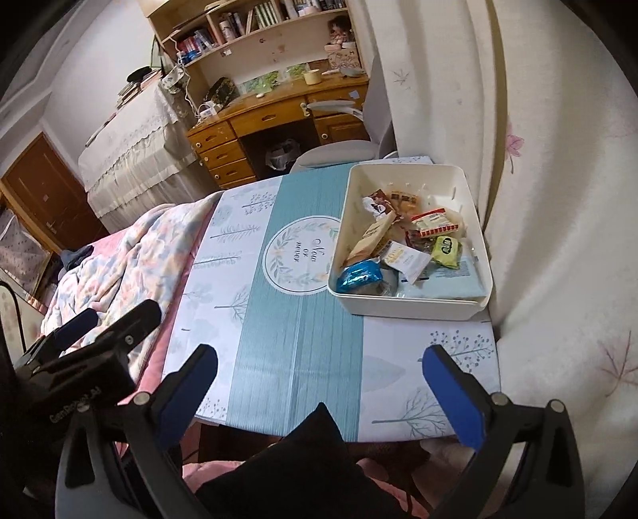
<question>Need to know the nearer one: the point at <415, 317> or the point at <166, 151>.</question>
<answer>point at <415, 317></answer>
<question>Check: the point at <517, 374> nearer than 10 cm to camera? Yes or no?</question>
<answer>no</answer>
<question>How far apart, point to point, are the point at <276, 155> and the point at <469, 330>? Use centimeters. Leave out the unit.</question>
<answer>169.0</answer>
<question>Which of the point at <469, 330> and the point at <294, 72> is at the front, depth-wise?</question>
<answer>point at <469, 330></answer>
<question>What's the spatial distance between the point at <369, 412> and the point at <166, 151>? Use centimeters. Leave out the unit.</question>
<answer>177.6</answer>
